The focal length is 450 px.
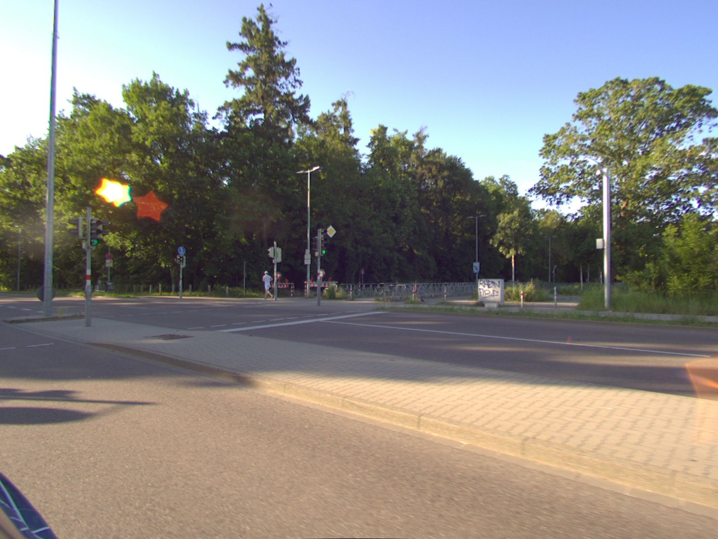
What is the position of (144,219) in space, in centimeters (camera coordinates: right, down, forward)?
(-1603, -364, 3347)

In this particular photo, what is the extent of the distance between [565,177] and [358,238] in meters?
27.4

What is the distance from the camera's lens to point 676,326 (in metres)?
11.3

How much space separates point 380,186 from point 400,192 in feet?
15.6

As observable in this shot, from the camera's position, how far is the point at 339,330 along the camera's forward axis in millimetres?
11942

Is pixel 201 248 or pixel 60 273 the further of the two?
pixel 60 273

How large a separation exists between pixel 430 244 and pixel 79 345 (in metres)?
62.0

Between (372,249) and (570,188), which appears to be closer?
(372,249)

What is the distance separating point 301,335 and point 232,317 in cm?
676

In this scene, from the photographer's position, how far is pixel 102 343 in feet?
32.4

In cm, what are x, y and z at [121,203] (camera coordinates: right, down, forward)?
(-1884, -506, 3556)

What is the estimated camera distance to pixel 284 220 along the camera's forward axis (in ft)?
123

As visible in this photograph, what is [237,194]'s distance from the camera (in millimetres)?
35686

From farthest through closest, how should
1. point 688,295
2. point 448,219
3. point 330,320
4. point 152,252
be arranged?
point 448,219 > point 152,252 > point 688,295 > point 330,320

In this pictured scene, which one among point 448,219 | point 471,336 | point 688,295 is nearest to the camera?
point 471,336

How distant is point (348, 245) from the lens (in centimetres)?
4139

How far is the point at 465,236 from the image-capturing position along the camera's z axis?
74272mm

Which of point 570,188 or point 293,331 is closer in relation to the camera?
point 293,331

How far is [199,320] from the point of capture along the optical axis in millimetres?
15454

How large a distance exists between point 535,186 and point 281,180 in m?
40.0

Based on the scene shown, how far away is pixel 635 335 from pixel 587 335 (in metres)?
1.07

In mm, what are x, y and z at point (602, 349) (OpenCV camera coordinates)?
(4658, 1479, 8554)

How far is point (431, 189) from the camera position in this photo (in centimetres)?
6399
